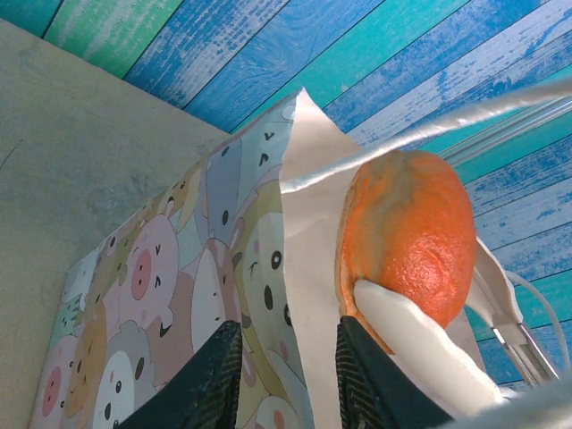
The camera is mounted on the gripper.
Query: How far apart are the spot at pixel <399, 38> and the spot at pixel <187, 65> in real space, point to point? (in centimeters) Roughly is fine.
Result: 31 cm.
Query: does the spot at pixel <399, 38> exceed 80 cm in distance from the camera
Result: No.
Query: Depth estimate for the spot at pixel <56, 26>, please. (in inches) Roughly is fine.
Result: 15 in.
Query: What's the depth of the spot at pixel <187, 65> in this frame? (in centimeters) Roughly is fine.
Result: 48 cm.
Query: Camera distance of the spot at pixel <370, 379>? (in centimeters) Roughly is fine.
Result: 6 cm.
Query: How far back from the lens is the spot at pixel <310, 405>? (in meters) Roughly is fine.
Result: 0.09 m.
